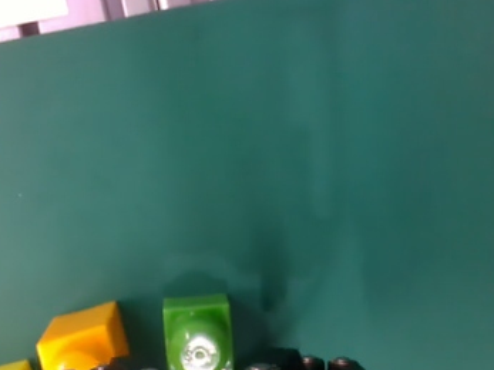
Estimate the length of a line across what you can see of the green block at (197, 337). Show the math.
Physical size: about 2.9 cm
Endpoints: (166, 340), (231, 335)
Size in the image = sqrt((231 - 166)^2 + (340 - 335)^2) = 65 px
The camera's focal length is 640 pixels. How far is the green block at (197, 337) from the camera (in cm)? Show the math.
Distance from the camera = focal length * physical size / size in the image = 640 * 2.9 / 65 = 28.6 cm
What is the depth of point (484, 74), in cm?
30.9
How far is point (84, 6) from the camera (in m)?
0.297
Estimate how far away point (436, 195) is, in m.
0.315
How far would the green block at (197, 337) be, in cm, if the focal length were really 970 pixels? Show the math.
Distance from the camera = focal length * physical size / size in the image = 970 * 2.9 / 65 = 43.3 cm
